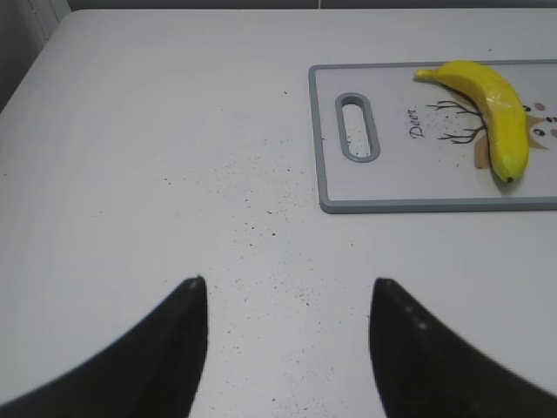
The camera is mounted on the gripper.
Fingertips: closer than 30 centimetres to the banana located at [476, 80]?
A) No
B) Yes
A
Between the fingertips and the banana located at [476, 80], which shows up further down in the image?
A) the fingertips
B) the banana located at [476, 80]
A
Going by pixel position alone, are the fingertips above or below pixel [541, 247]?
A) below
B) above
A
